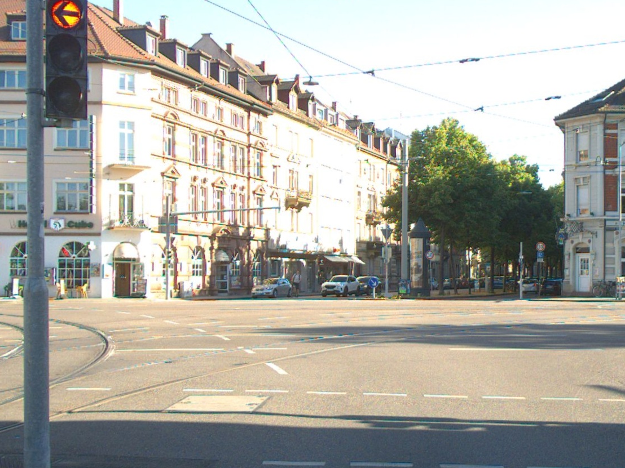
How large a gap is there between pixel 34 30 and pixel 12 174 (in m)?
55.8

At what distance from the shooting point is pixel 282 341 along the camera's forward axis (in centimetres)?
1820

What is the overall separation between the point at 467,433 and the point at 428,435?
0.41 meters

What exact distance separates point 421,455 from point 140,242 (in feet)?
177

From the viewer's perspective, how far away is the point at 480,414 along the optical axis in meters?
9.21

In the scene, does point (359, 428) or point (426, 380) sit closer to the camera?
point (359, 428)

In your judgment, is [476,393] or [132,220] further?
[132,220]

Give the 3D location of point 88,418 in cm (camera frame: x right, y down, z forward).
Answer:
(-207, 164, 871)

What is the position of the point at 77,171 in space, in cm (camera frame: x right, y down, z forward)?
(-1464, -371, 5929)

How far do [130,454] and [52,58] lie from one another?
2955mm

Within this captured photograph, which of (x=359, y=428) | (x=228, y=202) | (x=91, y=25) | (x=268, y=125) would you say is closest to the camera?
(x=91, y=25)

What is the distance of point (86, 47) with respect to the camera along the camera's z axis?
6.41m

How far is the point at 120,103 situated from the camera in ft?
196

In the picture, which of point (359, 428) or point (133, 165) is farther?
point (133, 165)

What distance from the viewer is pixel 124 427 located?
8.40m

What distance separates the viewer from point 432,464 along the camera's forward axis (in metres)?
7.06

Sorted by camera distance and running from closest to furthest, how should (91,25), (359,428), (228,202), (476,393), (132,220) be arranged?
(91,25), (359,428), (476,393), (132,220), (228,202)

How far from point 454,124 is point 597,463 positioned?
64.4 m

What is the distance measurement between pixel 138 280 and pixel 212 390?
50.0 meters

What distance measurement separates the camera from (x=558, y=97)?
73.1ft

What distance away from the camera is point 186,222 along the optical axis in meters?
65.0

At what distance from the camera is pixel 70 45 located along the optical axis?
6.35m

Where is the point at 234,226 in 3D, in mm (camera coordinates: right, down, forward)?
(-6005, -520, 72078)
